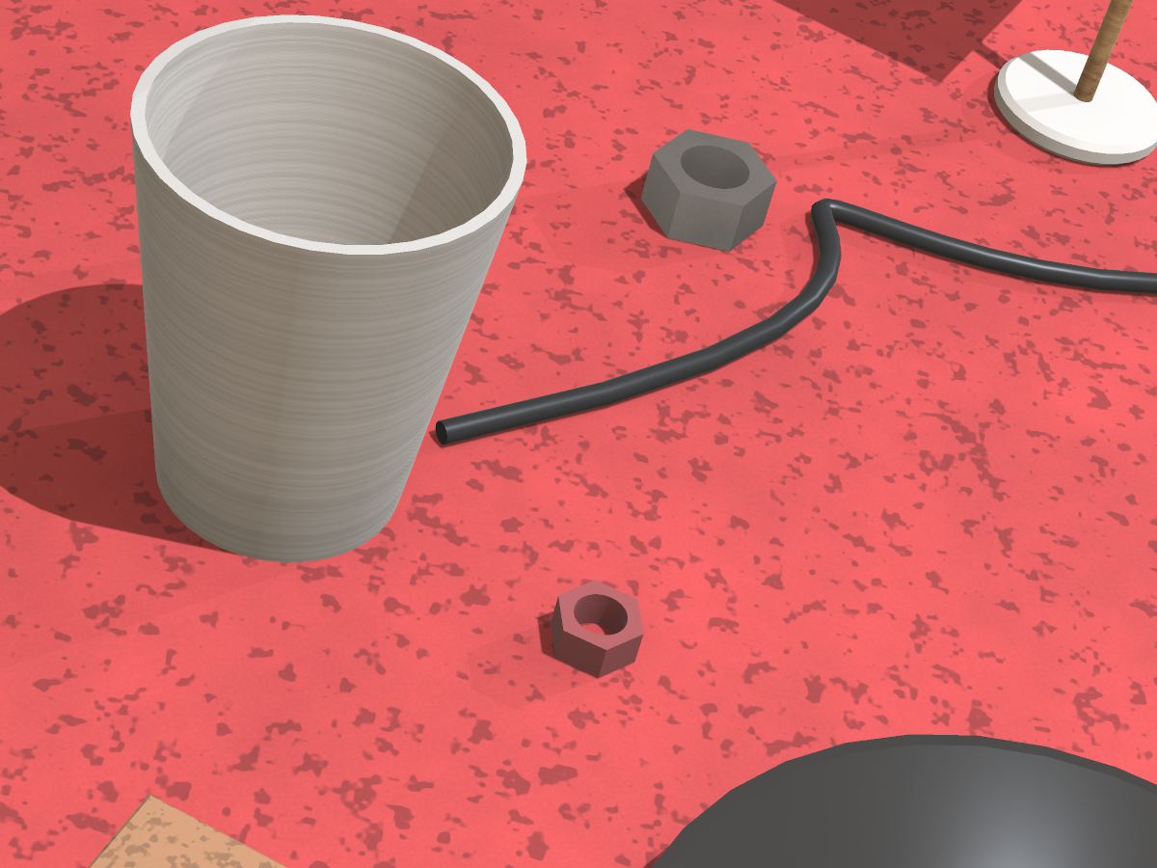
**Question:** Depth comparison between the cup at (299, 327) and pixel (1106, 44): which is farther? Answer in a sentence.
**Answer:** That would be pixel (1106, 44).

**Question:** How far is pixel (374, 110) to pixel (380, 14)? Answer in a sentence.
**Answer:** I get 19.5 centimeters.

**Question:** Compute the depth of the nut at (708, 190) in camera coordinates. Answer in a sentence.
**Answer:** Its depth is about 67.9 centimeters.

**Question:** I need to know: is pixel (363, 211) over 30 centimeters from the camera? Yes or no?
**Answer:** yes

